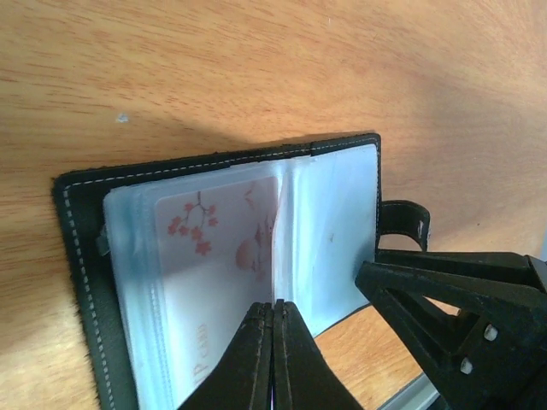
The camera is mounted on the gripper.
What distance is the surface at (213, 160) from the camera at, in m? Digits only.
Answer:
0.122
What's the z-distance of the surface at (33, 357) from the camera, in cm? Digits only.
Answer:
9.9
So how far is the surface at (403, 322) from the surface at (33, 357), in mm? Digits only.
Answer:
156
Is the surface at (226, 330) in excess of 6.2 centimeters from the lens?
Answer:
yep
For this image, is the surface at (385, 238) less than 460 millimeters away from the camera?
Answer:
yep
